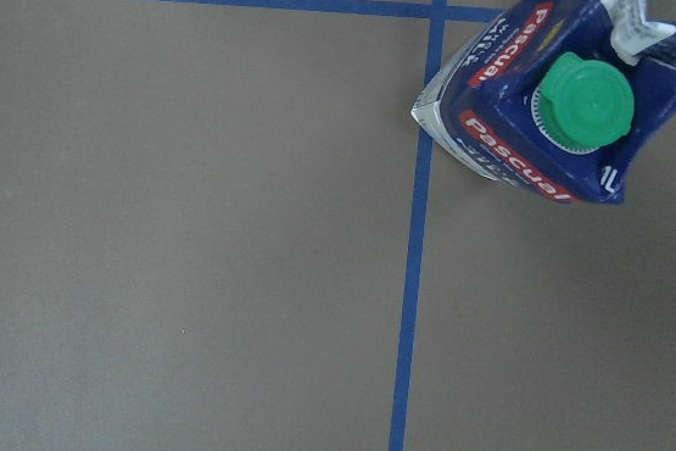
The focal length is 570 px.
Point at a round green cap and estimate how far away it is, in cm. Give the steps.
Position in the image: (587, 101)
Edge pixels: (540, 93), (632, 112)
Size in the image = √((632 - 540)² + (112 - 93)²) = 94 px
Real size ≈ 3.4 cm
Depth = focal length · real size / size in the image = 570 · 3.4 / 94 = 20.6 cm
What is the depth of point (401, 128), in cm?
39.4
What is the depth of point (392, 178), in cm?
39.5
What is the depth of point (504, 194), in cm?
38.9
